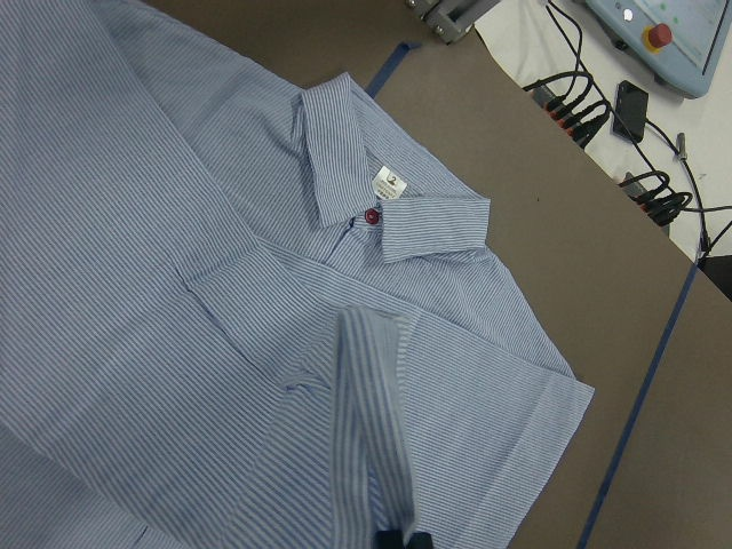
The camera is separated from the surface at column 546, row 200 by 50.5 cm.
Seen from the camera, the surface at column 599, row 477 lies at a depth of 51.1 cm.
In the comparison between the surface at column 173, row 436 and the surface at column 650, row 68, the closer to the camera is the surface at column 173, row 436.
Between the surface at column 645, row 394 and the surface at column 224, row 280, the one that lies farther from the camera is the surface at column 645, row 394.
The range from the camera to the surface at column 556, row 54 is 65.6 cm.
